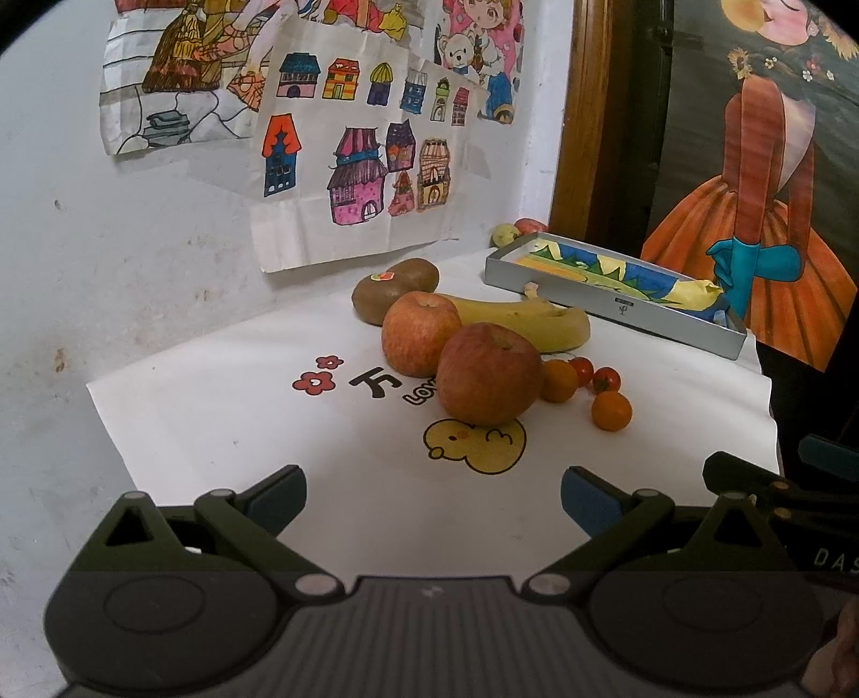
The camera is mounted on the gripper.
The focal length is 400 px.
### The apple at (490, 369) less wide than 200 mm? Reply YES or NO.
YES.

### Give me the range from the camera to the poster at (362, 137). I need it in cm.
That's 37.4 cm.

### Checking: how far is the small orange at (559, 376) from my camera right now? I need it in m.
Its depth is about 0.288 m.

